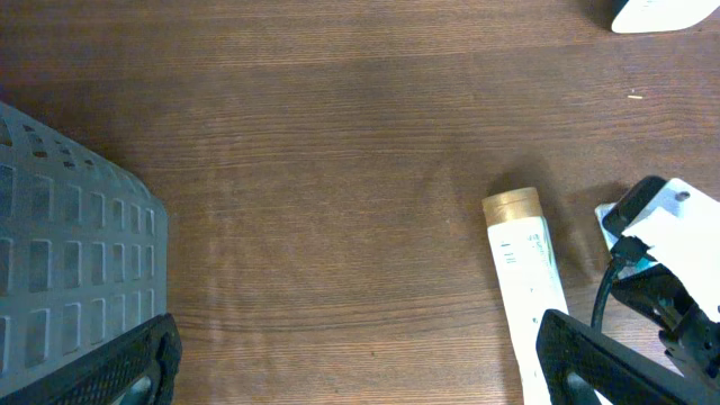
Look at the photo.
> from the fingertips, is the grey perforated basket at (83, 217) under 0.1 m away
no
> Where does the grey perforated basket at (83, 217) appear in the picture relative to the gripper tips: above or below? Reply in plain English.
The grey perforated basket at (83, 217) appears above the gripper tips in the picture.
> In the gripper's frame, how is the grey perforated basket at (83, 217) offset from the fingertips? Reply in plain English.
The gripper should go 0.170 m left, 0.033 m down and 0.124 m forward.
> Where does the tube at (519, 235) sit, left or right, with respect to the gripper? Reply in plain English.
Looks like right.
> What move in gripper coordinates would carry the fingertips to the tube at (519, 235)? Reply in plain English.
In the tool frame, the offset from the fingertips to the tube at (519, 235) is 0.132 m right, 0.086 m down and 0.192 m forward.
